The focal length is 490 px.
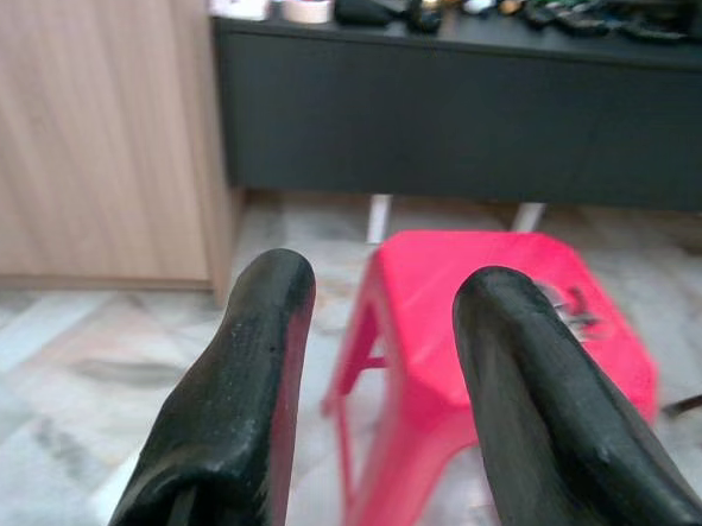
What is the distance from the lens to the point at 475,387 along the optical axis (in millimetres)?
96

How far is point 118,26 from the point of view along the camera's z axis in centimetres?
68.9

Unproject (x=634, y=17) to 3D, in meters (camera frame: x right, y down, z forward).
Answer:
(0.660, -0.572, 1.123)

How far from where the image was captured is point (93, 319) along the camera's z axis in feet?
3.394

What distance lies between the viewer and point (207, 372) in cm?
6.4

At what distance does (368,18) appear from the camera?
923 mm

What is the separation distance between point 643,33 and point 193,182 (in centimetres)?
98.1

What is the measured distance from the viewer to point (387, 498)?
1.733ft

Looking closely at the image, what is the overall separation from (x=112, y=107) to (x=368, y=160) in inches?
19.78

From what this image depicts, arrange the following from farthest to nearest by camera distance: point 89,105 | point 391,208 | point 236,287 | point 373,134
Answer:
point 391,208 → point 373,134 → point 89,105 → point 236,287

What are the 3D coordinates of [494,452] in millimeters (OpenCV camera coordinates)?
(25, 33, 84)

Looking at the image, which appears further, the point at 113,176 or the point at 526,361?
the point at 113,176

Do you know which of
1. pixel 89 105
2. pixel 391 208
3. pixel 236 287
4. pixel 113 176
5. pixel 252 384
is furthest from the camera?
pixel 391 208

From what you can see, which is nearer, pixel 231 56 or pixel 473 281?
pixel 473 281

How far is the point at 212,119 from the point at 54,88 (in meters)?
0.255

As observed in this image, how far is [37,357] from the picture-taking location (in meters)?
0.951

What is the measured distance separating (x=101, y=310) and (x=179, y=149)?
0.457 m

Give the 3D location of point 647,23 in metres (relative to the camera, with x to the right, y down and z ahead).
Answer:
(0.673, -0.544, 1.095)

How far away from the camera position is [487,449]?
88 mm

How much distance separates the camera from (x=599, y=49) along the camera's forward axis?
0.947 m

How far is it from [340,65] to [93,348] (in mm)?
748

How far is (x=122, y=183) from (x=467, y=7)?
32.55 inches

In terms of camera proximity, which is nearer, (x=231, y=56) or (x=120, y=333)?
(x=231, y=56)
